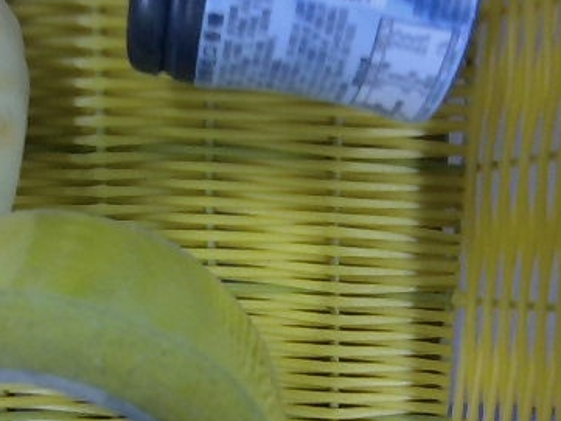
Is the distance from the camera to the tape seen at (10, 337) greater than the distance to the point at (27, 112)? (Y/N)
N

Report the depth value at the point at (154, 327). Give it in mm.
Roughly 110 mm

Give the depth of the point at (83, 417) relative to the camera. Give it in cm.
Roughly 23 cm

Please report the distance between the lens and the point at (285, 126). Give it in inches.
Roughly 8 in

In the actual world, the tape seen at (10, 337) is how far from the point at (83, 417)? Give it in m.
Roughly 0.13 m

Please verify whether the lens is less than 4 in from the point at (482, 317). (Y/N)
N

